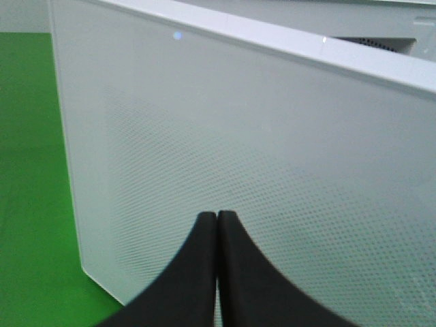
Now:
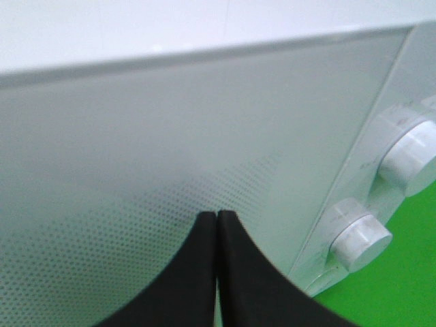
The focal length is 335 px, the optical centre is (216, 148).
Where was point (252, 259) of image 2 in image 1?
on the gripper
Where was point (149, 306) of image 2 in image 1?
on the gripper
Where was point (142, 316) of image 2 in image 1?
on the gripper
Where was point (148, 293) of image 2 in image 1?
on the gripper
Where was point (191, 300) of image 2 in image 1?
on the gripper
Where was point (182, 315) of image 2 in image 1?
on the gripper
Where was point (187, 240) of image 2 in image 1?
on the gripper
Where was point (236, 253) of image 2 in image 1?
on the gripper
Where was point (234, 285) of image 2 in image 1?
on the gripper
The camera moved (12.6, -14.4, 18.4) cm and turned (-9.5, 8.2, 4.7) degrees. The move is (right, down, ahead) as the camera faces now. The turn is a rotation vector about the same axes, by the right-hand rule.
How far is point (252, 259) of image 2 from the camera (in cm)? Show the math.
Same point in image 1: it moves with the camera, so can't triangulate
Estimated depth ≈ 8.5 cm
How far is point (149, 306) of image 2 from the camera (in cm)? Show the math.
Same point in image 1: it moves with the camera, so can't triangulate
Estimated depth ≈ 6.5 cm
